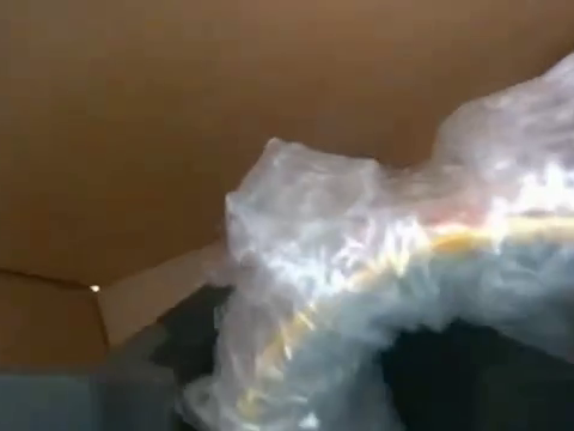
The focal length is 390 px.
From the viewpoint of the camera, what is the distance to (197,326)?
0.070m

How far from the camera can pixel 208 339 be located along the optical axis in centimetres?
7.0

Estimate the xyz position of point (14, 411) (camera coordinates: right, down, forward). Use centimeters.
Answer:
(-2.5, 1.8, 3.3)

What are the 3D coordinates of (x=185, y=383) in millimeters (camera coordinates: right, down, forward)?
(-16, 26, 59)

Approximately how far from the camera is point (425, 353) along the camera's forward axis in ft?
0.247

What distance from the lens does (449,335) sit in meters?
0.070

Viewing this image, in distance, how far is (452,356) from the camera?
6.7 centimetres

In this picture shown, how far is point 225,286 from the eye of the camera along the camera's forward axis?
0.091 metres

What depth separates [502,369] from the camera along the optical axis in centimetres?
5.9

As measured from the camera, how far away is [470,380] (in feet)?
0.206

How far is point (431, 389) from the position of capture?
0.074 m

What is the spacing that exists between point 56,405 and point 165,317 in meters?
0.039

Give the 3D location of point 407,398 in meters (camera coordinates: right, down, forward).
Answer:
(0.025, 0.038, 0.083)
